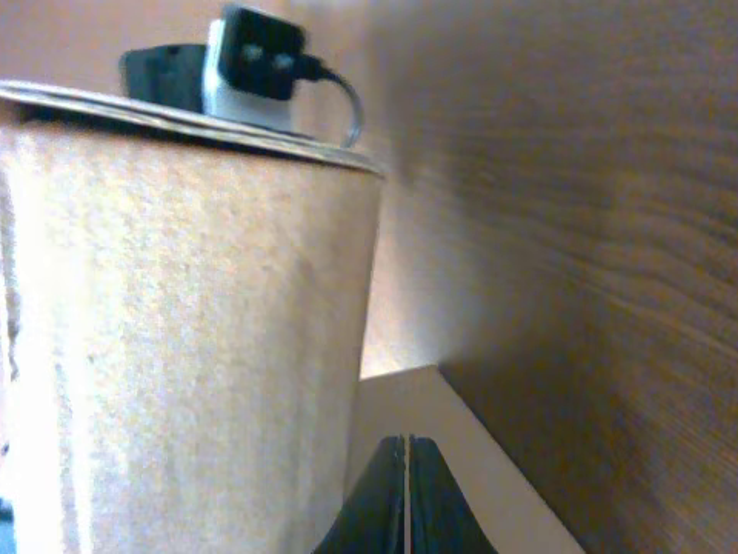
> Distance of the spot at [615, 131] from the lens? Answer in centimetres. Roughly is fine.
12 centimetres, roughly.
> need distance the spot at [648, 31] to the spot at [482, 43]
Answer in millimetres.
roughly 83 millimetres
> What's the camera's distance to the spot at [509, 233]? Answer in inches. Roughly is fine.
About 7 inches from the camera.
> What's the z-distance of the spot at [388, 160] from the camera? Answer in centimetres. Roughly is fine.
Roughly 32 centimetres from the viewpoint.
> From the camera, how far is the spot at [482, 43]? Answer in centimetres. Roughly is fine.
It's roughly 18 centimetres from the lens.
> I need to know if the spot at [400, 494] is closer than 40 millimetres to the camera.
nope
